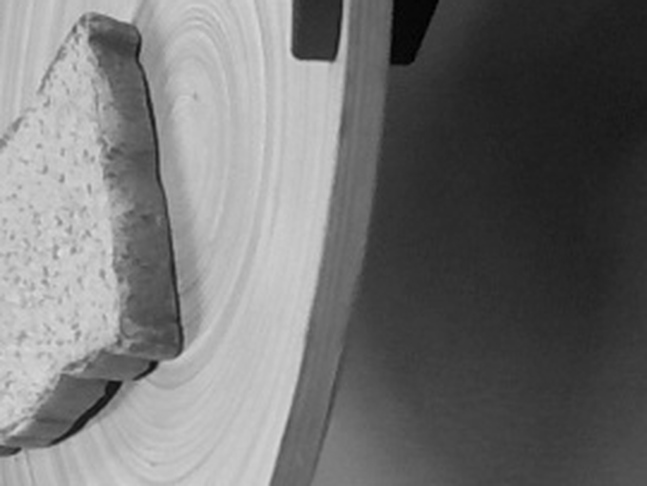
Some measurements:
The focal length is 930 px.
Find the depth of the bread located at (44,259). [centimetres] It's about 29.1 cm away.
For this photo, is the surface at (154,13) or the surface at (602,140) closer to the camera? Closer: the surface at (602,140)
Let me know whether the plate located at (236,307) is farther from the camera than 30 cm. no
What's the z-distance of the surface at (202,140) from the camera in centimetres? The surface at (202,140) sits about 25.2 cm away.
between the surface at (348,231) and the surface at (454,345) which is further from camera I think the surface at (454,345).
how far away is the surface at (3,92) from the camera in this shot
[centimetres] Somewhere near 36.0 cm.
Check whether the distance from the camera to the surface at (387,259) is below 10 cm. no
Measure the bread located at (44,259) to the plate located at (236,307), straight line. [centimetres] 9.8 cm
